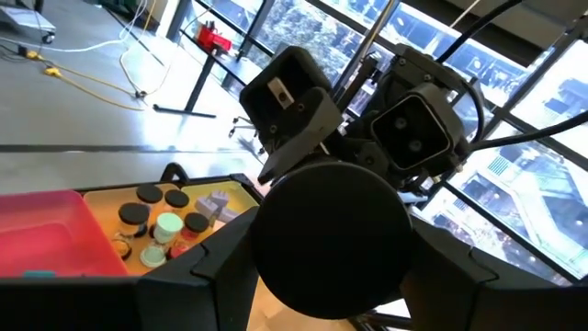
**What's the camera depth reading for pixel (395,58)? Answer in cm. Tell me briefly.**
From the lens, pixel (395,58) is about 26.4 cm away.

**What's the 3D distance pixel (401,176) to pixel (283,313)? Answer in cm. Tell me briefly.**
Measured point to point, pixel (401,176) and pixel (283,313) are 51.0 cm apart.

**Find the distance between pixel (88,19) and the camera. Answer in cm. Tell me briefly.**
Looking through the camera, pixel (88,19) is about 376.0 cm away.

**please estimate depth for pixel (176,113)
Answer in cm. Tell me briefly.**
Measured from the camera, pixel (176,113) is 309.6 cm away.

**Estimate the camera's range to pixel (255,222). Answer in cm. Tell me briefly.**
The z-distance from the camera to pixel (255,222) is 8.9 cm.

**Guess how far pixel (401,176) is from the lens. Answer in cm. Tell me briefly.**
The estimated depth of pixel (401,176) from the camera is 21.8 cm.

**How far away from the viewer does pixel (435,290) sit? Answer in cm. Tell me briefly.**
Along the camera's viewing axis, pixel (435,290) is 7.3 cm out.

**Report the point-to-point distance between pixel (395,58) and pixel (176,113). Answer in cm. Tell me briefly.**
Pixel (395,58) and pixel (176,113) sit about 316.9 cm from each other.

